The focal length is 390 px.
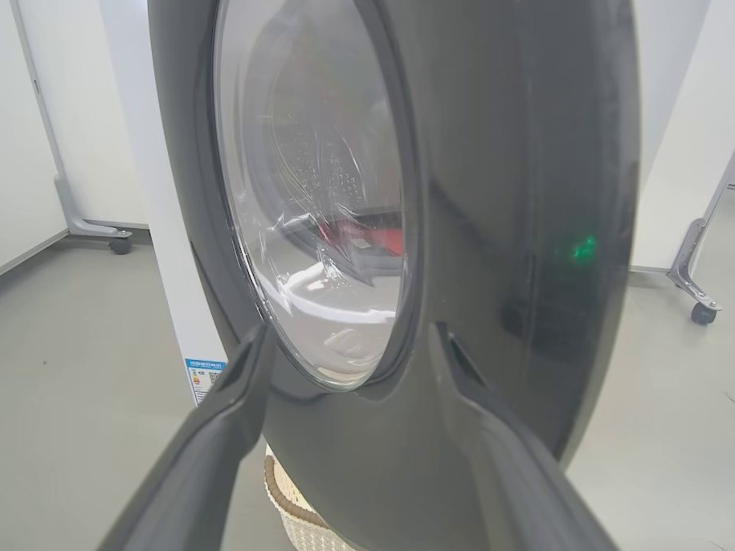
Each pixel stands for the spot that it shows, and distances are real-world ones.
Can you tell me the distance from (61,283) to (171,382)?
0.56 metres

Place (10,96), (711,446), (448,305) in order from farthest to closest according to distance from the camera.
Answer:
1. (10,96)
2. (711,446)
3. (448,305)

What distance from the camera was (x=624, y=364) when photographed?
2.859 feet

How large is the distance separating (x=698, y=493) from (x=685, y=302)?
72.0cm

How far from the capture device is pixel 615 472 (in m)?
0.62

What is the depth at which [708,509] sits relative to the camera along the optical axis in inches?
22.66

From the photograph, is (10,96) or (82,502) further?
(10,96)

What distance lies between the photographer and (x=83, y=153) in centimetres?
105.0

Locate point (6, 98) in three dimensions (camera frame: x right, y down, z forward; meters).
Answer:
(-0.872, -0.432, 0.888)

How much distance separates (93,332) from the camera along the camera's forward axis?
835 mm

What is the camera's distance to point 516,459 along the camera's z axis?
0.07m

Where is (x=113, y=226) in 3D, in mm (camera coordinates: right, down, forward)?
(-791, -152, 1185)

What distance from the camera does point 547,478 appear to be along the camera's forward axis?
64 millimetres

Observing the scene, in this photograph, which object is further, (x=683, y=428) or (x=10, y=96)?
(x=10, y=96)

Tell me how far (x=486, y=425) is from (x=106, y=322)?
1014 millimetres

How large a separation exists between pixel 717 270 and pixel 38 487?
189.5 centimetres

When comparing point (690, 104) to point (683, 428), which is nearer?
point (683, 428)

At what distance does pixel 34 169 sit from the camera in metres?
0.99

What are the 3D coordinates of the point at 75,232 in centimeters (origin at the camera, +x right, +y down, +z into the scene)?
(-89.7, -13.3, 115.5)

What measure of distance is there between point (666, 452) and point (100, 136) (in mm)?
1448

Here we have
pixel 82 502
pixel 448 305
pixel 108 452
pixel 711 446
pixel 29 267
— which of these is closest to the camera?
pixel 448 305

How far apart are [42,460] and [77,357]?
0.836ft

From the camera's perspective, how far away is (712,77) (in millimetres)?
899
